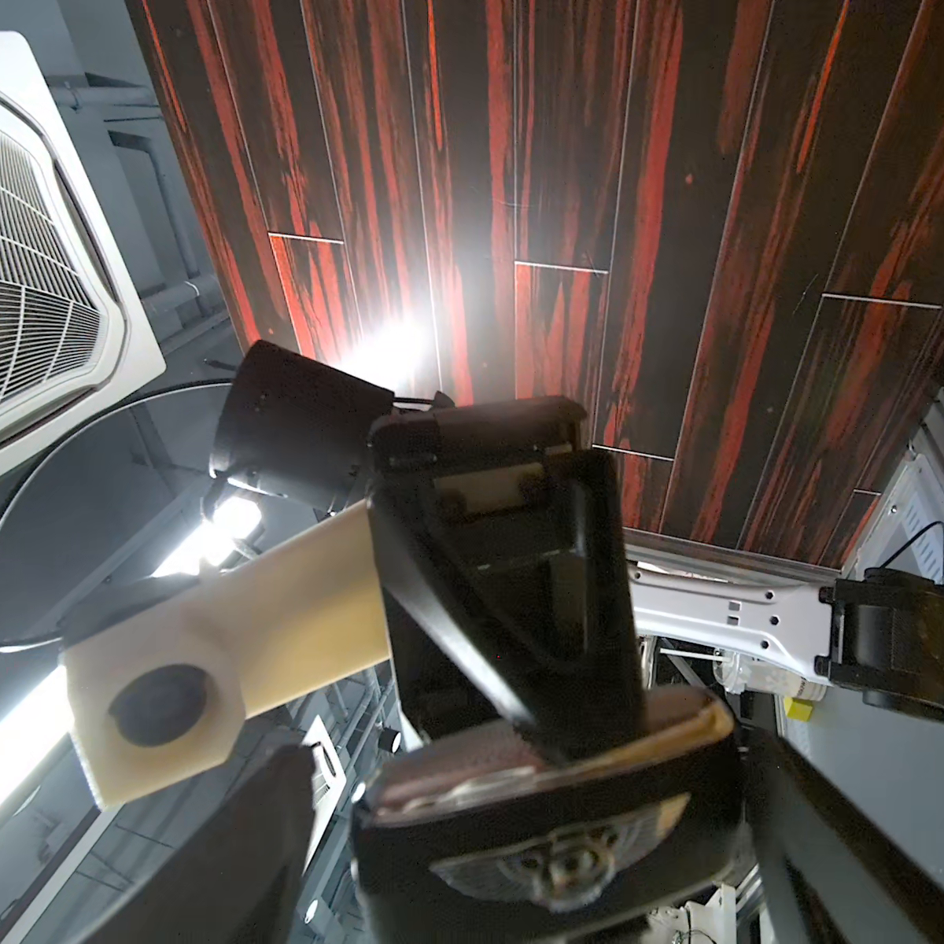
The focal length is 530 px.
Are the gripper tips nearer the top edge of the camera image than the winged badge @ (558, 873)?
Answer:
Yes
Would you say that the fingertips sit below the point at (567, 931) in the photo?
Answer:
No
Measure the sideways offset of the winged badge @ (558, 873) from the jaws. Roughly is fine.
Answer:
Right: 5 mm
